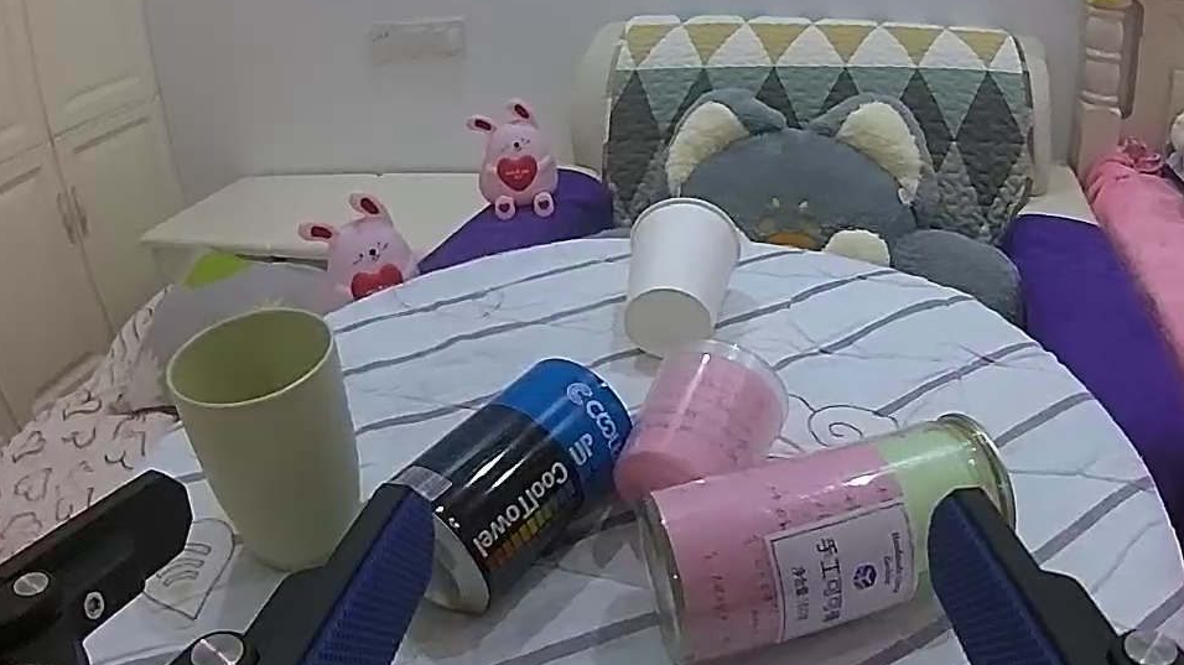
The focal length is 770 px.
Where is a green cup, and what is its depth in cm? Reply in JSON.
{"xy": [253, 414], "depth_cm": 25.7}
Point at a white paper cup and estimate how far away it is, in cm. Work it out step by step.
Location: (686, 247)
Opposite edges: (629, 273), (728, 281)
Apparent size = sqrt((728 - 629)^2 + (281 - 273)^2) = 99 px
Actual size: about 5.9 cm
Distance from the camera = focal length * actual size / apparent size = 770 * 5.9 / 99 = 45.9 cm
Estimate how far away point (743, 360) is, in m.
0.333
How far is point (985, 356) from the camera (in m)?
0.433
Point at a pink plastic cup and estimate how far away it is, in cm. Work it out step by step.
Location: (713, 414)
Opposite edges: (634, 432), (781, 385)
Apparent size = sqrt((781 - 634)^2 + (432 - 385)^2) = 154 px
Actual size: about 6.8 cm
Distance from the camera = focal length * actual size / apparent size = 770 * 6.8 / 154 = 34.0 cm
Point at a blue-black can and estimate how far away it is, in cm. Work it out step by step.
Location: (528, 458)
Opposite edges: (461, 423), (559, 538)
Apparent size = sqrt((559 - 461)^2 + (538 - 423)^2) = 151 px
Actual size: about 6.2 cm
Distance from the camera = focal length * actual size / apparent size = 770 * 6.2 / 151 = 31.6 cm
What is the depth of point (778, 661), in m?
0.259
